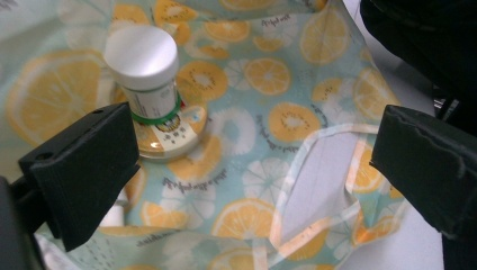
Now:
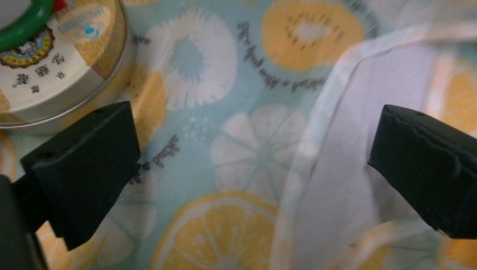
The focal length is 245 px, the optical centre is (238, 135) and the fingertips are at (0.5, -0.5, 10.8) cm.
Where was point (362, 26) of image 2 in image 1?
[319, 121]
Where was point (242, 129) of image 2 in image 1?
[257, 168]
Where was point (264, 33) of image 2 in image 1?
[270, 121]
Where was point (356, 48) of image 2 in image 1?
[316, 133]
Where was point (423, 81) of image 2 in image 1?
[350, 152]
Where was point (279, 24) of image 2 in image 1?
[277, 117]
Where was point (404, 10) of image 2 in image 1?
[340, 115]
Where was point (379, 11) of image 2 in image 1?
[328, 114]
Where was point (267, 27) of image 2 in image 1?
[271, 118]
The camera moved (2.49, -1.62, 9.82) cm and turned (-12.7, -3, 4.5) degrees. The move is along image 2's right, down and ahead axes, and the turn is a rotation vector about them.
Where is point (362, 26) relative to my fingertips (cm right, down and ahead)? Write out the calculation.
Same point in image 1: (319, 121)
Lens distortion: small
Without the rotation = (319, 121) rotated by (12.7, 3, -4.5) degrees = (334, 57)
Shift in y = 57 - 26 = 31 px
Pixels from centre = 57 - 135 = -78 px
Depth = (focal length * move down - pixels from centre * move ahead) / shift = (245 * (-1.62) - (-78) * 9.82) / 31 = (-396.9 - (-765.96)) / 31 = 369.06 / 31 = 11.9 cm
Right of the camera = (x - centre x) * depth / focal length = (362 - 238) * 11.9 / 245 = 6.0 cm
Down from the camera = (y - centre y) * depth / focal length = (26 - 135) * 11.9 / 245 = -5.3 cm
From the fingertips = (right, down, depth) - fingertips = (6.0, -5.3, 11.9) - (0.5, -0.5, 10.8) = (5.5, -4.8, 1.1) cm
Would closing now pinch that exact spot? no
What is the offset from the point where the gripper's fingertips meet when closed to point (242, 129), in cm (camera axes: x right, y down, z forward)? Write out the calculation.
Same point in image 1: (257, 168)
Lens distortion: small
Without the rotation = (257, 168) rotated by (12.7, 3, -4.5) degrees = (270, 111)
Shift in x = 270 - 242 = 28 px
Pixels from centre = 270 - 238 = 32 px
Depth = (focal length * move right - pixels from centre * move ahead) / shift = (245 * 2.49 - 32 * 9.82) / 28 = (610.05 - 314.24) / 28 = 295.81 / 28 = 10.6 cm
Right of the camera = (x - centre x) * depth / focal length = (242 - 238) * 10.6 / 245 = 0.2 cm
Down from the camera = (y - centre y) * depth / focal length = (129 - 135) * 10.6 / 245 = -0.3 cm
From the fingertips = (right, down, depth) - fingertips = (0.2, -0.3, 10.6) - (0.5, -0.5, 10.8) = (-0.3, 0.2, -0.2) cm
Would closing now pinch that exact spot? yes
